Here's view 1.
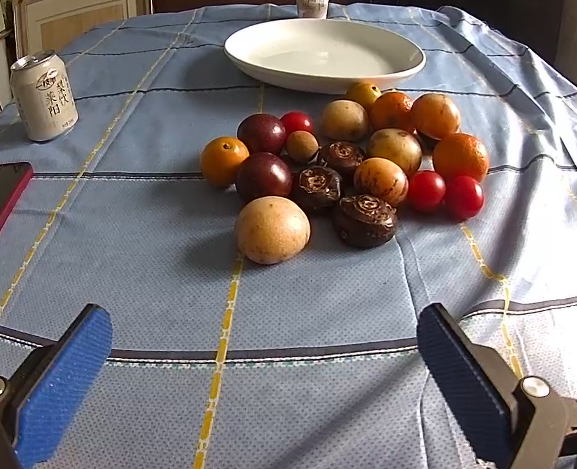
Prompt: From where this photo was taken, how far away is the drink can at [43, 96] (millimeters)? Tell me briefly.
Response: It's 305 millimeters away.

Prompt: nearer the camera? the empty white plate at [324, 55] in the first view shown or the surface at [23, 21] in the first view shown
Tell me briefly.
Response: Pretty sure it's the empty white plate at [324, 55] in the first view shown.

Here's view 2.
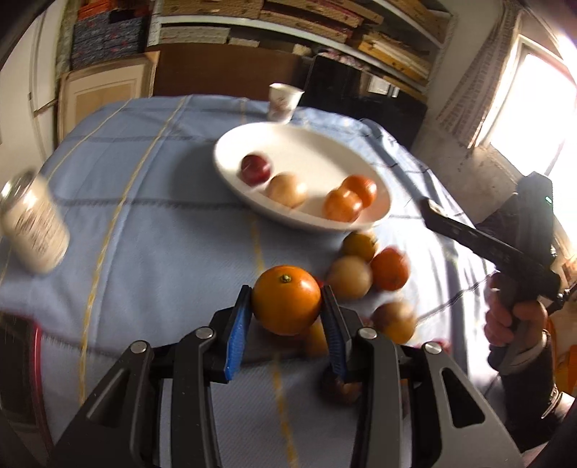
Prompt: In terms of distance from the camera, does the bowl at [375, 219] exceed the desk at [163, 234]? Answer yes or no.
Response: Yes.

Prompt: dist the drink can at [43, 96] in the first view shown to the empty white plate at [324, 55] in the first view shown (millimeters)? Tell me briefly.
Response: ~371 millimeters

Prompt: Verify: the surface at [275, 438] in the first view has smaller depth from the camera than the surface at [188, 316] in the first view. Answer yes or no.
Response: Yes.

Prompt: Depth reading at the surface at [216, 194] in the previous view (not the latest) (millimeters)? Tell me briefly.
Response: It's about 282 millimeters away.

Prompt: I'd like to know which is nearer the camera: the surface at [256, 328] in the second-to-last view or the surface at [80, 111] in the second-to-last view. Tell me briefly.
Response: Should be the surface at [256, 328] in the second-to-last view.

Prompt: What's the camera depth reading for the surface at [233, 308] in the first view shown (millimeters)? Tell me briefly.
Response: About 205 millimeters from the camera.

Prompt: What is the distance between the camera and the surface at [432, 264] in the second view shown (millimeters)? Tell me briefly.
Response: Somewhere near 281 millimeters.

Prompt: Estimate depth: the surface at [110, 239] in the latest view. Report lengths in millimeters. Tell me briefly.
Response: About 172 millimeters.

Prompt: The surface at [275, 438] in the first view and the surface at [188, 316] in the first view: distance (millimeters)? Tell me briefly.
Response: Roughly 85 millimeters in a straight line.

